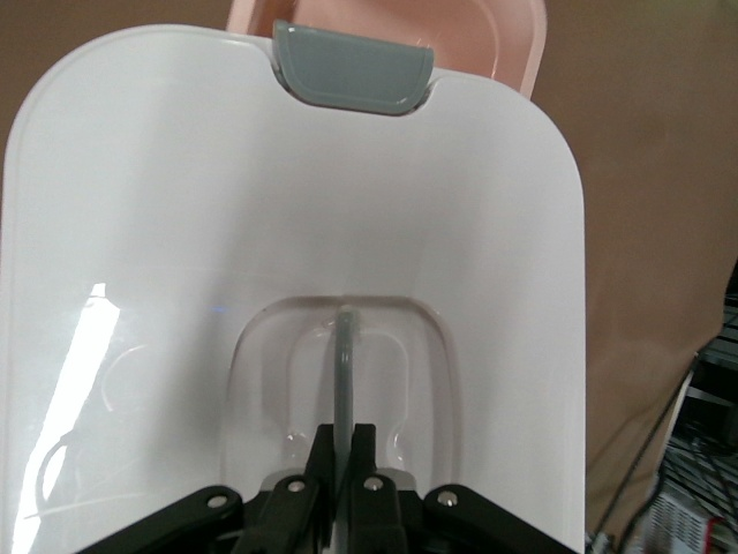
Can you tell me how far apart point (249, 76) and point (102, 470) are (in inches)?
6.42

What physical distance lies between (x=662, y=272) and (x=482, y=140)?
1.905 ft

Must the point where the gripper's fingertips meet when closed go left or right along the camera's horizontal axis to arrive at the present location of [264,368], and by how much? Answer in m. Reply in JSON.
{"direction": "left", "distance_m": 0.036}

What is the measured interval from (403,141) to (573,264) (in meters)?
0.10

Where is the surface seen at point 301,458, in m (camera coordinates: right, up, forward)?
(-0.030, -0.075, 0.190)

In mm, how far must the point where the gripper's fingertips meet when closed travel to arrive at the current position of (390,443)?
50

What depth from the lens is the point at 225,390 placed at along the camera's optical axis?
0.618 ft

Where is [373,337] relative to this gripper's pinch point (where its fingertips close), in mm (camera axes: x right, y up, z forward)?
(11, 37, 43)

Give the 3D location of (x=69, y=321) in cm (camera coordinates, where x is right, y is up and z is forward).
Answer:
(-11.2, -1.5, 16.3)

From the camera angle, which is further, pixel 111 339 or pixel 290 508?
pixel 111 339

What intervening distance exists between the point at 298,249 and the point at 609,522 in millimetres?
752

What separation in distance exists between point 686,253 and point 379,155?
651mm

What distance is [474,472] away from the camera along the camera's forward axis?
8.30 inches

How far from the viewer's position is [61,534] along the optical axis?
6.21 inches

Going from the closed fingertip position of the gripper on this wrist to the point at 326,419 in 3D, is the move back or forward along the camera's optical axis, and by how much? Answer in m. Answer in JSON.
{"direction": "forward", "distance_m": 0.033}

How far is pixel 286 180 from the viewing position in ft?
0.63

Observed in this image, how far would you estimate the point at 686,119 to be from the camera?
2.012 feet

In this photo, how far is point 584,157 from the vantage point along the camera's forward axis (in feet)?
1.86

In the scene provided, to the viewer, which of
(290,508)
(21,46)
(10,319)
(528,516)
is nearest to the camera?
(290,508)

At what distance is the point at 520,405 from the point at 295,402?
10.5cm

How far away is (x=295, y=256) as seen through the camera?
197 mm

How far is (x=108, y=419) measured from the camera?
0.556ft

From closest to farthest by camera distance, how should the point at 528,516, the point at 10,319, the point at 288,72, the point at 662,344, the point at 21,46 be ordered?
the point at 10,319
the point at 288,72
the point at 528,516
the point at 21,46
the point at 662,344

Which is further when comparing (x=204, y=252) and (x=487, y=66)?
(x=487, y=66)

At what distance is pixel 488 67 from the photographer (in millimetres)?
412

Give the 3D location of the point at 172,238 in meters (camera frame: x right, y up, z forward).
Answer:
(-0.081, 0.018, 0.180)

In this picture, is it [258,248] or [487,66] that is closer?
[258,248]
